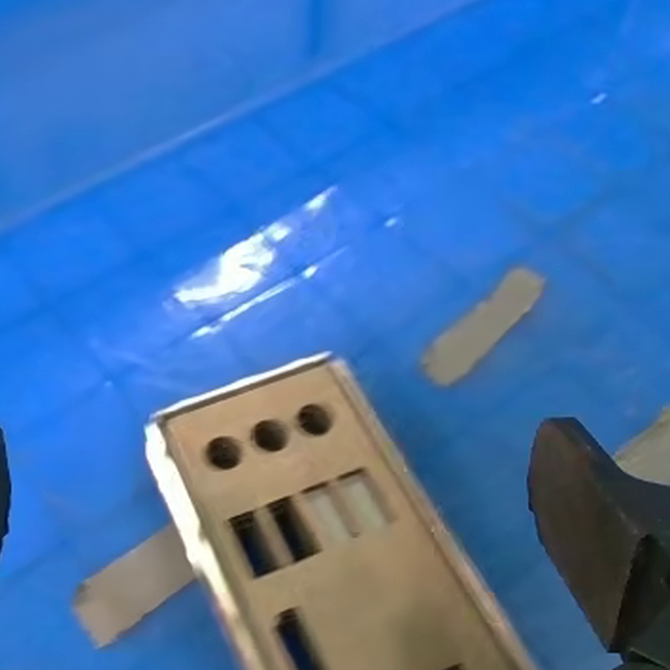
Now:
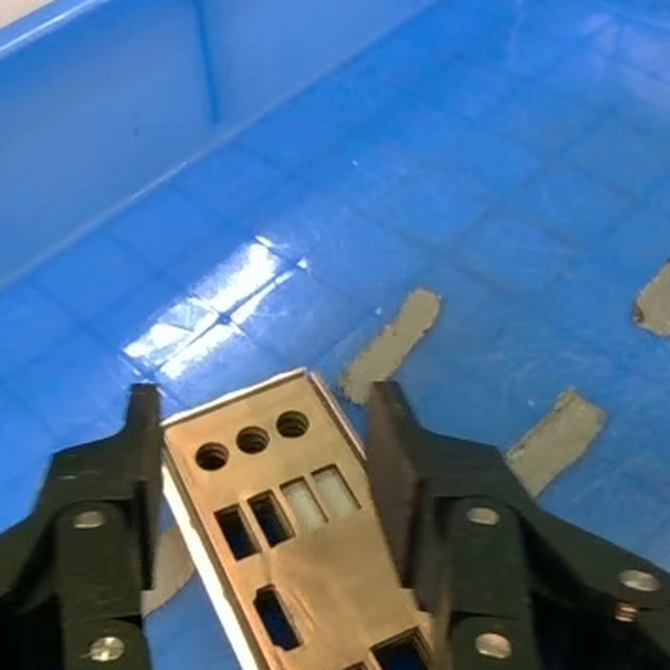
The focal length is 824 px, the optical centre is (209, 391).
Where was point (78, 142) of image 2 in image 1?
[164, 52]
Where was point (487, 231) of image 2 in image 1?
[598, 217]
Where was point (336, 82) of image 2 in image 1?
[445, 31]
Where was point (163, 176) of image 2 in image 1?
[246, 106]
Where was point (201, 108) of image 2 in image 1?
[299, 36]
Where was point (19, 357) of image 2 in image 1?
[69, 281]
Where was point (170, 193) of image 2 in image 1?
[252, 126]
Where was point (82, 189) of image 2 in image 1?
[159, 106]
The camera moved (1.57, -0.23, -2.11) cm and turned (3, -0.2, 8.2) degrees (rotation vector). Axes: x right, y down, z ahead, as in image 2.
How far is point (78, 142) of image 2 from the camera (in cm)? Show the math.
Same point in image 1: (164, 52)
Lens distortion: small
With the camera's turn undone = (164, 52) rotated by (-3, 0.2, -8.2) degrees = (124, 111)
Disparity in x = 124 - 78 = 46 px
Pixels from centre = 124 - 209 = -85 px
Depth = (focal length · move right - pixels from centre · move ahead) / disparity = (824 · 1.57 - (-85) · (-2.11)) / 46 = (1293.68 - 179.35) / 46 = 1114.33 / 46 = 24.2 cm
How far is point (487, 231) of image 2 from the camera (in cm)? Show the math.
Same point in image 1: (598, 217)
Lens distortion: small
With the camera's turn undone = (598, 217) rotated by (-3, 0.2, -8.2) degrees = (572, 208)
Disparity in x = 572 - 487 = 85 px
Pixels from centre = 572 - 209 = 363 px
Depth = (focal length · move right - pixels from centre · move ahead) / disparity = (824 · 1.57 - 363 · (-2.11)) / 85 = (1293.68 - (-765.93)) / 85 = 2059.61 / 85 = 24.2 cm
